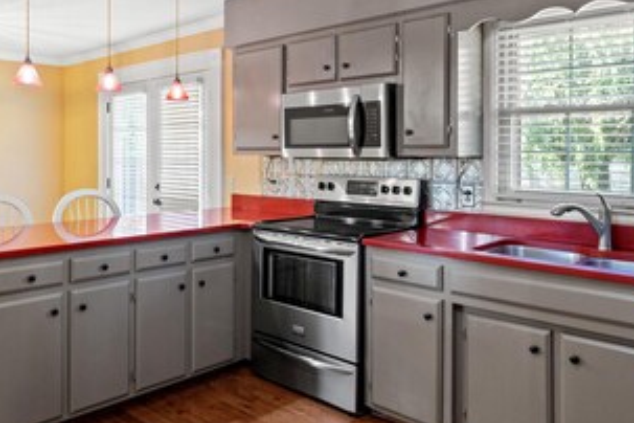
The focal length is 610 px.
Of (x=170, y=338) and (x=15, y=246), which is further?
(x=170, y=338)

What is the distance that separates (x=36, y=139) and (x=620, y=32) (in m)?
5.66

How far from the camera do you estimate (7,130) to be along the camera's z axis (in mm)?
6117

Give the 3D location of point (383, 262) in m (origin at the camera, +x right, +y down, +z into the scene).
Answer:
(0.32, 0.25, 3.15)

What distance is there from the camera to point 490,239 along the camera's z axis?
3.30m

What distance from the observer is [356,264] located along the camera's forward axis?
3.22m

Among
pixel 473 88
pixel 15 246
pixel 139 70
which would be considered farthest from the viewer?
pixel 139 70

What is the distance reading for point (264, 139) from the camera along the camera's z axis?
4.14 m

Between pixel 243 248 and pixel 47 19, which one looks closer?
pixel 243 248

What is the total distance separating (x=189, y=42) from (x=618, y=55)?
3263 millimetres

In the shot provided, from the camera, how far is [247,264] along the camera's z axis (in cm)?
381

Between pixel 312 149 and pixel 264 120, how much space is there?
525mm

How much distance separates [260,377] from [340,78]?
1874 millimetres

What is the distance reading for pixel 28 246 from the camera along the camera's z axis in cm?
267

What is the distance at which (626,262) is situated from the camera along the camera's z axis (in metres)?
2.99

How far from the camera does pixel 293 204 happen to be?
167 inches

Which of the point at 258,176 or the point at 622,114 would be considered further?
the point at 258,176

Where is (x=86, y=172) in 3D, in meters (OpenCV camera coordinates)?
(-2.54, -0.43, 6.35)

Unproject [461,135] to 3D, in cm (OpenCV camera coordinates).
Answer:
(74, -42, 333)

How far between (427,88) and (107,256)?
1926 millimetres

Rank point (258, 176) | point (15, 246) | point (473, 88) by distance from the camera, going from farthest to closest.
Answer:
point (258, 176), point (473, 88), point (15, 246)

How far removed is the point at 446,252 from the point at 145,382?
1.72 m

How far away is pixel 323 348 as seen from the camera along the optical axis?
3.39 m
